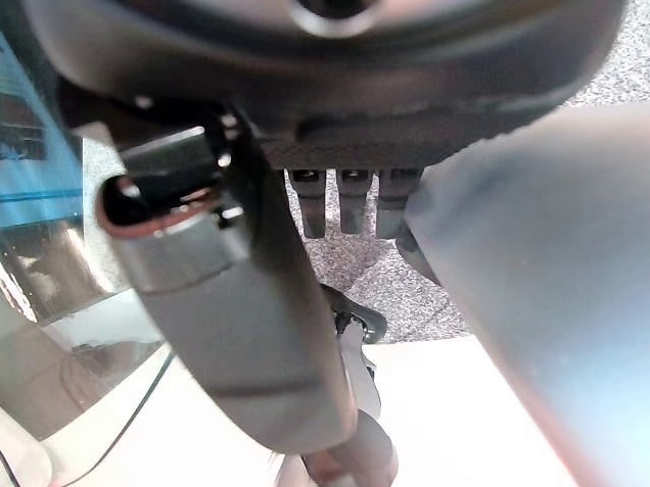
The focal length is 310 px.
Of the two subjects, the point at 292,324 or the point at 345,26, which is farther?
the point at 292,324

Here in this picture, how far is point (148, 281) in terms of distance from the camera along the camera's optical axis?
0.186 ft

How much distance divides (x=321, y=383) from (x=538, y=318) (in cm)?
5.8

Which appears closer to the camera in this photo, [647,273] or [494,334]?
[647,273]

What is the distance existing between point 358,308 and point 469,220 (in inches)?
19.01

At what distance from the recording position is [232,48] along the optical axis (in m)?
0.05

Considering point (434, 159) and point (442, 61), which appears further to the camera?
point (434, 159)

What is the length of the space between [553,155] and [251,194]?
87 mm

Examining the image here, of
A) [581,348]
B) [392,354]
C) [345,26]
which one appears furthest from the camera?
[392,354]

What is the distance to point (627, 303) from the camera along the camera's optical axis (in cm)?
6.2

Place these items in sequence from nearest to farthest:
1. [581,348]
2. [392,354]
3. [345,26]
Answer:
[345,26] < [581,348] < [392,354]

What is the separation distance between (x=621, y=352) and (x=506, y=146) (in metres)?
0.07

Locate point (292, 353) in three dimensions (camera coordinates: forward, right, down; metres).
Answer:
(0.078, -0.008, 0.028)

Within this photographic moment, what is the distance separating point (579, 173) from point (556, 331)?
0.141 feet

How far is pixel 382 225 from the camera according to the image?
148 mm

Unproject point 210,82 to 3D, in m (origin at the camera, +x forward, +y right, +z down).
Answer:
(0.052, -0.019, -0.027)

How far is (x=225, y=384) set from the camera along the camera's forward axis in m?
0.08

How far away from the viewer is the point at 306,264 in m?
0.08

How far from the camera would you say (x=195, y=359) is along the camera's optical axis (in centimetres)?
7.1

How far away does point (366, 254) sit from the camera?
55.3 cm

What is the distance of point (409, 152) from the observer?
0.235 ft

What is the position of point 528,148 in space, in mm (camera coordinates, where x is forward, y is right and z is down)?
(96, 63, -29)
